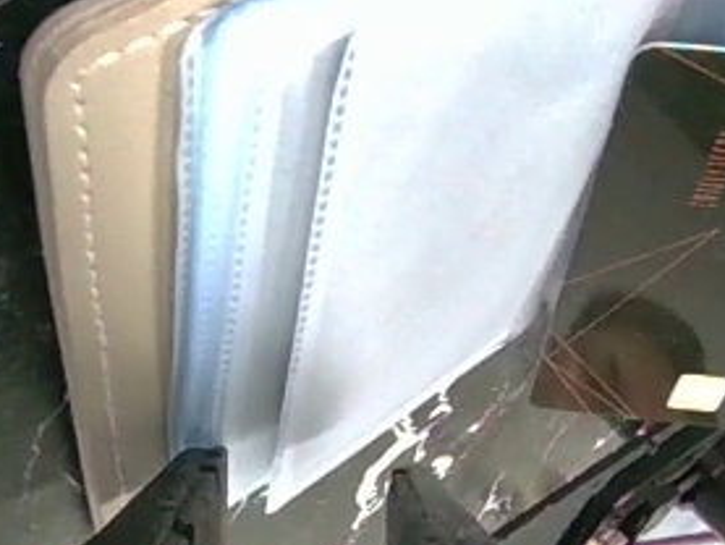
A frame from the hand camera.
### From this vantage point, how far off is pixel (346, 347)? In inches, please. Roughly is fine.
6 in

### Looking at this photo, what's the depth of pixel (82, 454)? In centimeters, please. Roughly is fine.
13 cm

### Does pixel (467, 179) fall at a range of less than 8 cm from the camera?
nope

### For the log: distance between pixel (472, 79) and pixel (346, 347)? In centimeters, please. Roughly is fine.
4 cm

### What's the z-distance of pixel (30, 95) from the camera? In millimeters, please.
85 mm

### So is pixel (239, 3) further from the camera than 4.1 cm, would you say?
yep

